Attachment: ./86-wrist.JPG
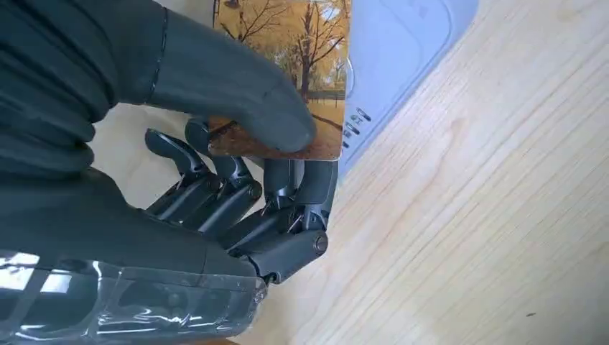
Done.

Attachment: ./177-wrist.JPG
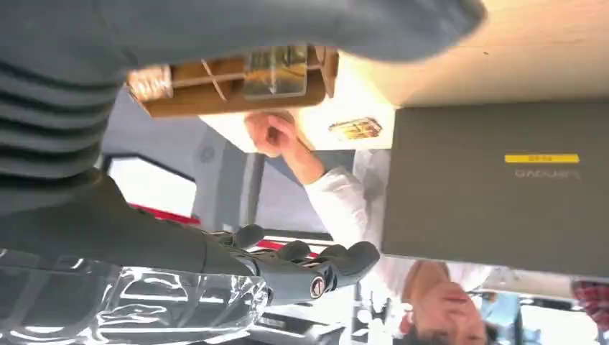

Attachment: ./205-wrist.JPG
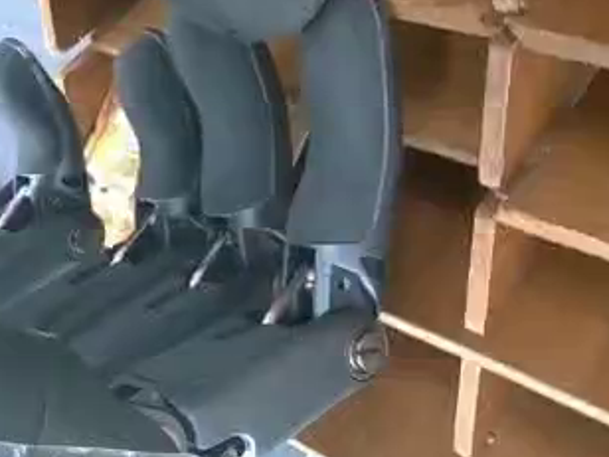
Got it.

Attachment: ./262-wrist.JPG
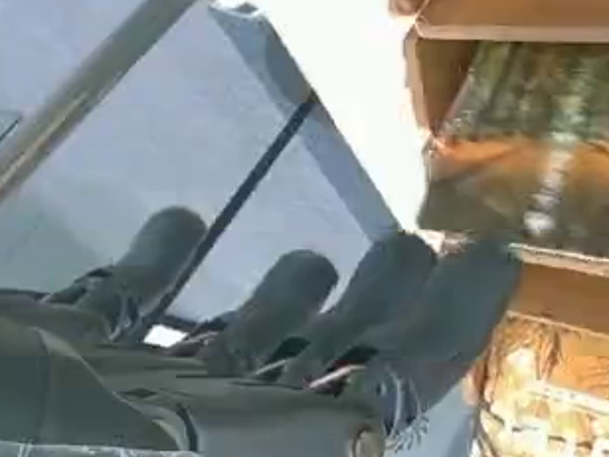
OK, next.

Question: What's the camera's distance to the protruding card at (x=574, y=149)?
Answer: 6.2 in

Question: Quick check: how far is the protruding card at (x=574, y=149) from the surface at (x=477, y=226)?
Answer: 0.9 in

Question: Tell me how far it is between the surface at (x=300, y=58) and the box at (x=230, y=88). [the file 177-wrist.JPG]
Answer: 3.1 in

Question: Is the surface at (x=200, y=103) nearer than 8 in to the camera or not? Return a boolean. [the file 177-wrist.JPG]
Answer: false

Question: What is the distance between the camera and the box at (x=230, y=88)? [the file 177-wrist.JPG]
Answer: 11.3 in

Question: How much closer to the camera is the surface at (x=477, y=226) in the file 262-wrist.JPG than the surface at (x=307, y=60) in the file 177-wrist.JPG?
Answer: 3.1 in

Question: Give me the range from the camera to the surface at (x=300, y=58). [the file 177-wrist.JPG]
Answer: 9.6 in

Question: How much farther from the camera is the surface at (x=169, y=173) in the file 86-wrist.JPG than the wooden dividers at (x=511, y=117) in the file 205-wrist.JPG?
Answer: 3.7 in

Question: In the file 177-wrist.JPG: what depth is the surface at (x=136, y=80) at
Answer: 11.6 in

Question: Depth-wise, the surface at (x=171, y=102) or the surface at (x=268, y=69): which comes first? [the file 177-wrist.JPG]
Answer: the surface at (x=268, y=69)

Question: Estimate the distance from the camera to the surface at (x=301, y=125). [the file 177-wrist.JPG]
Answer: 23.8 in

